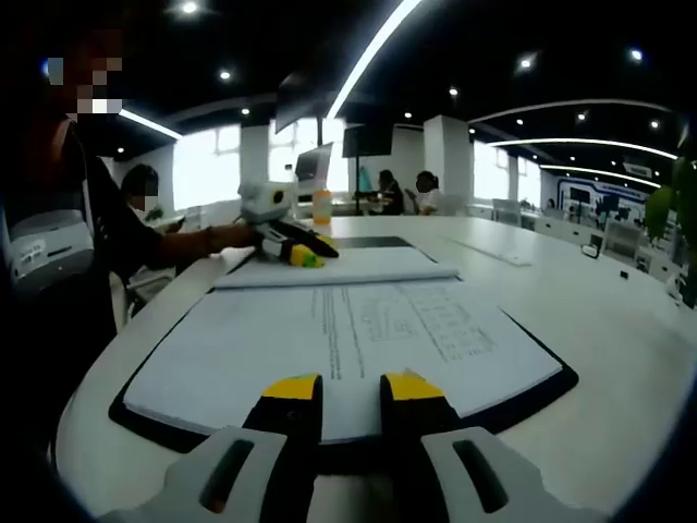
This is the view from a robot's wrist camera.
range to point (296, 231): 0.384 m
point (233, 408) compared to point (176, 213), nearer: point (233, 408)
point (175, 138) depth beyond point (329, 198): 2.598 m
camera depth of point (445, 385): 0.113 m
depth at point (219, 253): 0.417 m
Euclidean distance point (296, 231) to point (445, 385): 0.335 m
